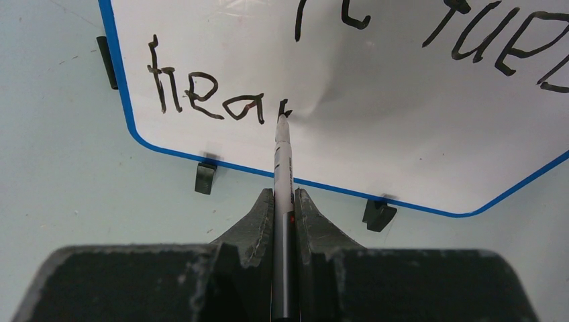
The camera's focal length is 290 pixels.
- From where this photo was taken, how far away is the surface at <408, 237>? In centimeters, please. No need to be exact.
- about 28 centimeters
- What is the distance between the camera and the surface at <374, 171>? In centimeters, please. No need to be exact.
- about 22 centimeters
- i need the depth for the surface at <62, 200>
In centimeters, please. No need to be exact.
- about 24 centimeters
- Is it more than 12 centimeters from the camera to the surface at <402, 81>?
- yep
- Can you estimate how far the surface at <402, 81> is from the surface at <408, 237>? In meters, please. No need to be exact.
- about 0.17 meters
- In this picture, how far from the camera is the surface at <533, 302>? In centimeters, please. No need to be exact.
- about 3 centimeters
